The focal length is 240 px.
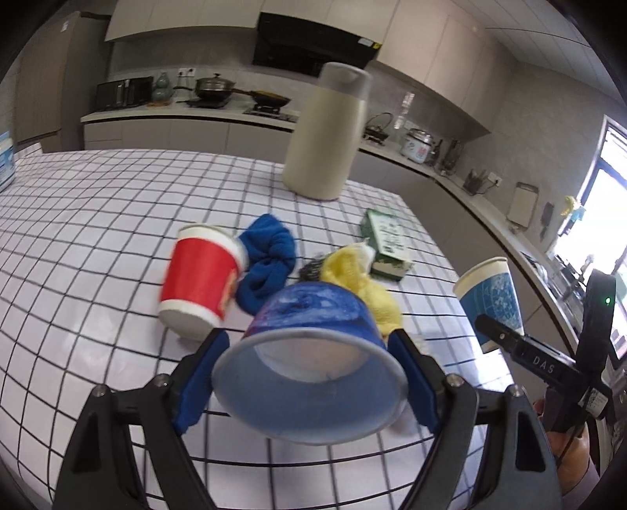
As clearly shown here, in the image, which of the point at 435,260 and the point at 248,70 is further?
the point at 248,70

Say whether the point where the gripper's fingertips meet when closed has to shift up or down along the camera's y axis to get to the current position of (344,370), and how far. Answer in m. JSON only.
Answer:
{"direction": "down", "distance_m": 0.026}

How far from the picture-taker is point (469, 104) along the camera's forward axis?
1391 mm

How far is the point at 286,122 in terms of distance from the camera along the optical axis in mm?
1378

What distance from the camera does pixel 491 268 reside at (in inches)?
7.46

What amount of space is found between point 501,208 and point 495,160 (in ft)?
1.60

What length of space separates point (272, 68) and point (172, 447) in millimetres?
2220

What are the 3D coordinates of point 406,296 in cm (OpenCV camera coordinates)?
(13.7, 4.1, 30.4)

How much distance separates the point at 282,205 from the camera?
39.2cm

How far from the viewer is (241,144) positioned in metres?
1.42

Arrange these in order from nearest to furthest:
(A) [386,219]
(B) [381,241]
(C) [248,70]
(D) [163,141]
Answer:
(B) [381,241] → (A) [386,219] → (D) [163,141] → (C) [248,70]

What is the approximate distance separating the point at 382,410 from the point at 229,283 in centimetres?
14.7

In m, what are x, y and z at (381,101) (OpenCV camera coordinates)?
(0.690, -1.505, 1.726)

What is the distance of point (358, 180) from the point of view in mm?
1720

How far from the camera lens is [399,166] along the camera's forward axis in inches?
64.94

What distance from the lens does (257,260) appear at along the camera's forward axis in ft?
0.81

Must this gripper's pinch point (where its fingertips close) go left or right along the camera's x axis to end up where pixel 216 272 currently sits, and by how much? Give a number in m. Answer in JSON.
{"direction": "left", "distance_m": 0.070}

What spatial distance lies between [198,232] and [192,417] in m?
0.15

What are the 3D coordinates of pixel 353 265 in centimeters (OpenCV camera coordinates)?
(4.3, -0.1, 21.7)

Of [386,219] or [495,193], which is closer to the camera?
[386,219]

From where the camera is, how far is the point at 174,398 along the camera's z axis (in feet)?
0.20

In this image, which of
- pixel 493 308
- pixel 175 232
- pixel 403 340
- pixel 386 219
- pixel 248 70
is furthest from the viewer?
pixel 248 70

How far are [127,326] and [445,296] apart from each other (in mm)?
418

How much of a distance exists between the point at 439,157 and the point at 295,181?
2373 millimetres

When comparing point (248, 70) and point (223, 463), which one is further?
point (248, 70)

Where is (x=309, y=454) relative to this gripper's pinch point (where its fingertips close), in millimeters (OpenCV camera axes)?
(2, 106, 7)

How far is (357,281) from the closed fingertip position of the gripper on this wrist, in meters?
0.10
